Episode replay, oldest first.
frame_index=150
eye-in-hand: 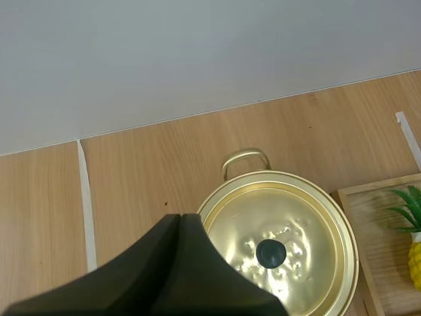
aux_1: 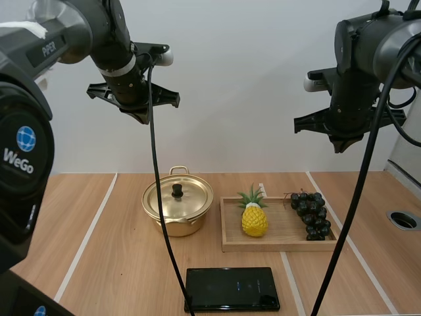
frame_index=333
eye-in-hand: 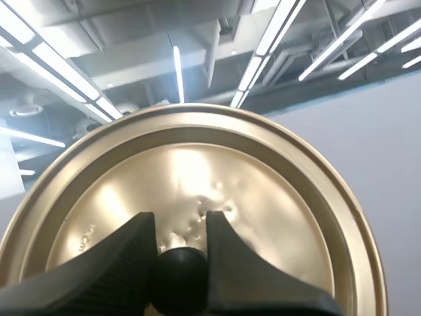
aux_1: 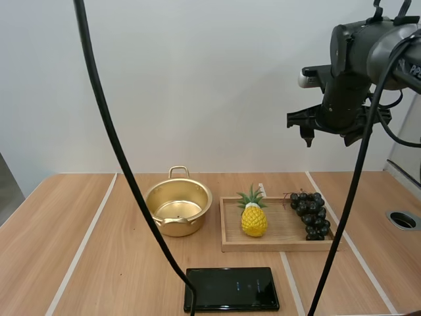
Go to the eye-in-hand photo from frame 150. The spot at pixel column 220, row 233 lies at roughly 30.4 cm from the camera.
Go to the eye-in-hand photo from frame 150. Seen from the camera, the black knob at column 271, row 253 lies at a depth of 26.5 cm.
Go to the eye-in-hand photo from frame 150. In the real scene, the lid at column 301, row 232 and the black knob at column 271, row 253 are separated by 4.9 cm, point to point.
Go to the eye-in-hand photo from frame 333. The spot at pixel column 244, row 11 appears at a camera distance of 251.5 cm.
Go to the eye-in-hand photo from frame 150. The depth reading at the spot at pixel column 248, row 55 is 31.4 cm.
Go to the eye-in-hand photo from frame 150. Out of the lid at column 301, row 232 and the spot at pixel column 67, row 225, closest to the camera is the lid at column 301, row 232.
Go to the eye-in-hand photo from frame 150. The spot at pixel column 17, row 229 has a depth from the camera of 38.9 cm.
